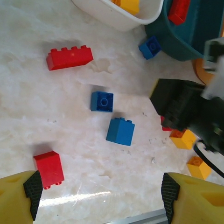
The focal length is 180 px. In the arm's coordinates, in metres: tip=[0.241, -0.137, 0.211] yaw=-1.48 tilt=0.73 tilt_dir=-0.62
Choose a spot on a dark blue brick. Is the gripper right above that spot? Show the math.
Dark blue brick: pixel (102, 101)
Where the gripper would land: (32, 145)
Gap right in the image ≈ 0.104 m
Gap up in the image ≈ 0.070 m
Image right, in the arm's axes = (cos(yaw), sin(yaw)) = (cos(-1.48), sin(-1.48)) = (0.091, -0.996)
Image up, in the arm's axes = (-sin(yaw), cos(yaw)) = (0.996, 0.091)
Move = gap right × image right + gap up × image up = 0.104 × (0.091, -0.996) + 0.070 × (0.996, 0.091) = (0.079, -0.097) m
New position = tip + move = (0.241, -0.137) + (0.079, -0.097) = (0.320, -0.234) m
Distance to move = √(0.079² + (-0.097)²) = 0.125 m
Lined up (within 0.02 m)? 0.125 ≥ 0.02, so no
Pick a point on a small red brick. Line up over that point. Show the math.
Small red brick: pixel (49, 168)
Where the gripper would land: (32, 145)
Gap right in the image ≈ 0.016 m
Gap up in the image ≈ -0.029 m
Image right, in the arm's axes = (cos(yaw), sin(yaw)) = (cos(-1.48), sin(-1.48)) = (0.091, -0.996)
Image up, in the arm's axes = (-sin(yaw), cos(yaw)) = (0.996, 0.091)
Move = gap right × image right + gap up × image up = 0.016 × (0.091, -0.996) + (-0.029) × (0.996, 0.091) = (-0.027, -0.019) m
New position = tip + move = (0.241, -0.137) + (-0.027, -0.019) = (0.214, -0.156) m
Distance to move = √((-0.027)² + (-0.019)²) = 0.033 m
Lined up before the move (within 0.02 m)? 0.033 ≥ 0.02, so no
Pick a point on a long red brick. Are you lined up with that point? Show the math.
Long red brick: pixel (69, 57)
Where the gripper would land: (32, 145)
Gap right in the image ≈ 0.041 m
Gap up in the image ≈ 0.127 m
Image right, in the arm's axes = (cos(yaw), sin(yaw)) = (cos(-1.48), sin(-1.48)) = (0.091, -0.996)
Image up, in the arm's axes = (-sin(yaw), cos(yaw)) = (0.996, 0.091)
Move = gap right × image right + gap up × image up = 0.041 × (0.091, -0.996) + 0.127 × (0.996, 0.091) = (0.130, -0.029) m
New position = tip + move = (0.241, -0.137) + (0.130, -0.029) = (0.371, -0.166) m
Distance to move = √(0.130² + (-0.029)²) = 0.133 m
Lined up (within 0.02 m)? 0.133 ≥ 0.02, so no
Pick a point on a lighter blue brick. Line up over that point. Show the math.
Lighter blue brick: pixel (120, 131)
Where the gripper would land: (32, 145)
Gap right in the image ≈ 0.130 m
Gap up in the image ≈ 0.020 m
Image right, in the arm's axes = (cos(yaw), sin(yaw)) = (cos(-1.48), sin(-1.48)) = (0.091, -0.996)
Image up, in the arm's axes = (-sin(yaw), cos(yaw)) = (0.996, 0.091)
Move = gap right × image right + gap up × image up = 0.130 × (0.091, -0.996) + 0.020 × (0.996, 0.091) = (0.032, -0.128) m
New position = tip + move = (0.241, -0.137) + (0.032, -0.128) = (0.273, -0.265) m
Distance to move = √(0.032² + (-0.128)²) = 0.132 m
Lined up before the move (within 0.02 m)? 0.132 ≥ 0.02, so no
